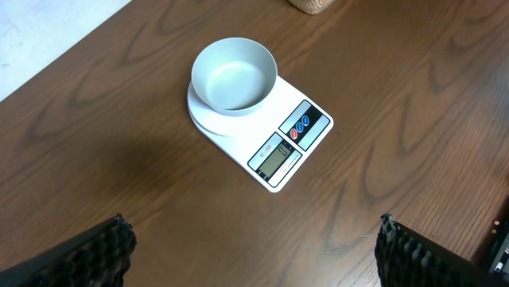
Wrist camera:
Q: Should the jaws be shifted right to match up with the white scale at (269, 139)? (yes/no)
A: yes
Q: left/right distance from the fingertips to the display at (280, 155)
Report lengths in millimeters.
A: right by 36
Q: After going 400 mm forward, am I still short of the display at (280, 155)? (yes/no)
A: no
